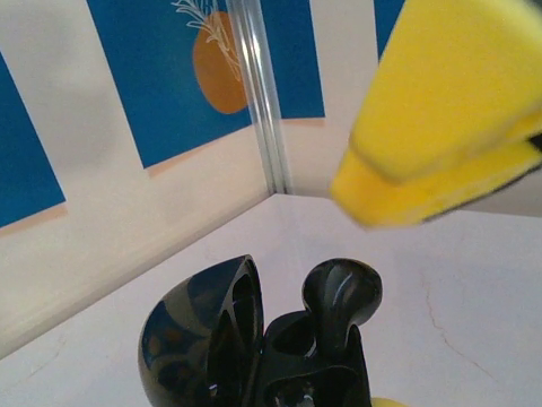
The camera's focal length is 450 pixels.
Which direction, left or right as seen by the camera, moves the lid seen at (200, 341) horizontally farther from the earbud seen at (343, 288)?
left
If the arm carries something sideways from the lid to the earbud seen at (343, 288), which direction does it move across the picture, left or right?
right
